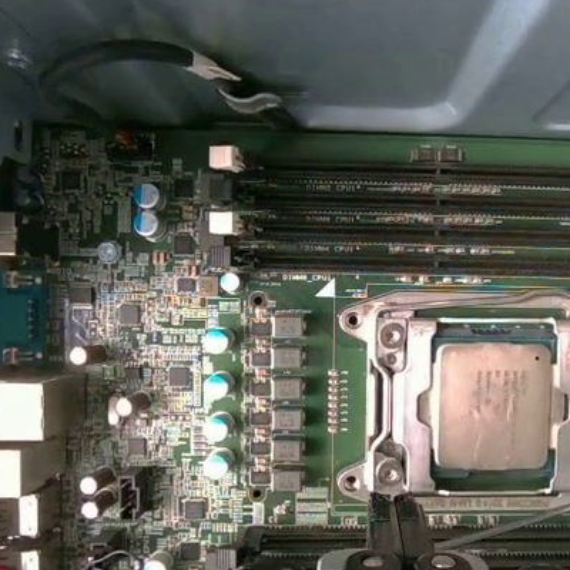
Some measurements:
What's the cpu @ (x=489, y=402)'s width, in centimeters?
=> Something like 4.1 centimeters.
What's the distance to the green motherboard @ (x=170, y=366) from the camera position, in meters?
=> It's roughly 0.193 meters from the lens.
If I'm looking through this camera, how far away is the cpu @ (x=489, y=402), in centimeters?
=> It's roughly 19.0 centimeters from the lens.
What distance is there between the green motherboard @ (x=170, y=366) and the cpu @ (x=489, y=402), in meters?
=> Just about 0.109 meters.
